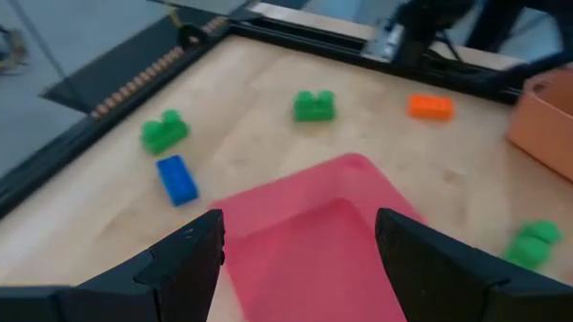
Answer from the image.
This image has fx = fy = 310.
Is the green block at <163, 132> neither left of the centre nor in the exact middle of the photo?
no
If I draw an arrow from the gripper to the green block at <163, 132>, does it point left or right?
left
